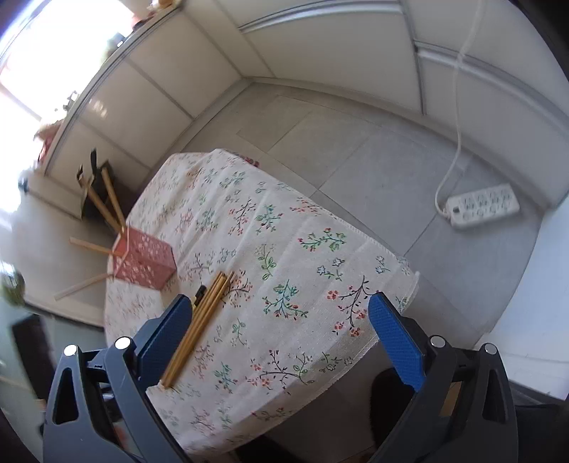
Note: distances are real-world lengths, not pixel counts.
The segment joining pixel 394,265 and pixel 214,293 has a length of 22.7 cm.
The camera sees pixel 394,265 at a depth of 20.3 cm.
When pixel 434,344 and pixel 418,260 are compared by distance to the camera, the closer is pixel 434,344.
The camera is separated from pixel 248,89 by 113.7 cm.
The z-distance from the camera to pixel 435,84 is 30.0 cm.
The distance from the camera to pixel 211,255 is 32.2 cm.
